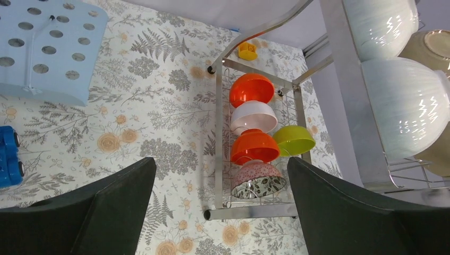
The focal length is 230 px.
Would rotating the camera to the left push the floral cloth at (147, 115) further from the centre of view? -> no
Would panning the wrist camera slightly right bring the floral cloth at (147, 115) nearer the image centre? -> no
